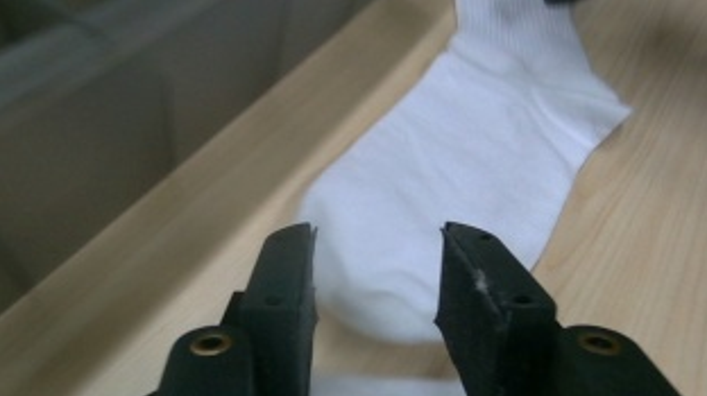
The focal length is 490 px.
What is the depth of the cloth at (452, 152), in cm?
20.9
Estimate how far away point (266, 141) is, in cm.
19.5
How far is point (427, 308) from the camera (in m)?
0.172
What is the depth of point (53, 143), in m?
0.113
